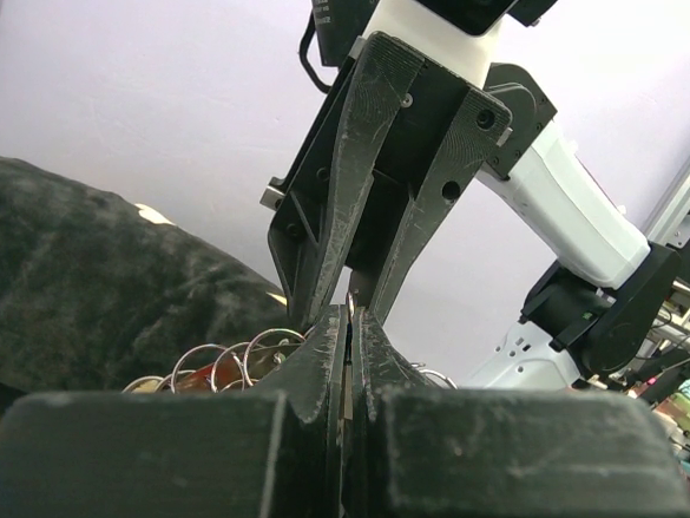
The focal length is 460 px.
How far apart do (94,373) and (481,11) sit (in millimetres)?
408

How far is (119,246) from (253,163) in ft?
0.951

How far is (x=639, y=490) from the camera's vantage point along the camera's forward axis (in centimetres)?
3.0

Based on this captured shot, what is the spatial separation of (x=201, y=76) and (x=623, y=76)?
611 mm

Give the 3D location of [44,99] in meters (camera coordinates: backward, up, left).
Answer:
(-0.704, 0.241, 0.456)

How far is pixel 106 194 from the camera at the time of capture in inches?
21.25

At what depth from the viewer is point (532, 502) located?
3.0 cm

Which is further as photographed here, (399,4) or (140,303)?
(140,303)

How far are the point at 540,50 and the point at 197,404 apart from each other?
0.743 m

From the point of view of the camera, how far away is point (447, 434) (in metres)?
0.032

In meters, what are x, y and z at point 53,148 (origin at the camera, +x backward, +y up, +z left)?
(-0.719, 0.172, 0.451)

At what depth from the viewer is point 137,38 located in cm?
68.0

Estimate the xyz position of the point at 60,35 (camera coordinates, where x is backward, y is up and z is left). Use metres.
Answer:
(-0.684, 0.328, 0.418)

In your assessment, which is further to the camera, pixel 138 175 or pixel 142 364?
pixel 138 175

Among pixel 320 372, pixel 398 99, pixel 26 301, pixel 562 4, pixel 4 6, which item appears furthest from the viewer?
pixel 4 6

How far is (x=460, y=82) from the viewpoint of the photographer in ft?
0.615

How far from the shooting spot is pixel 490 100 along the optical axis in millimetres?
184

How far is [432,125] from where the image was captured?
7.73 inches

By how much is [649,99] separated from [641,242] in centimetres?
39.3

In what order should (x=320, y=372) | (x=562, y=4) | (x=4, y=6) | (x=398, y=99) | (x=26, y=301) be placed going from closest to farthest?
(x=320, y=372) < (x=398, y=99) < (x=26, y=301) < (x=562, y=4) < (x=4, y=6)

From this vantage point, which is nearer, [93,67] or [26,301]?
[26,301]

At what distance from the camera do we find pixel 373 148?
178 millimetres

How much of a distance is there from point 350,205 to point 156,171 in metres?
0.633
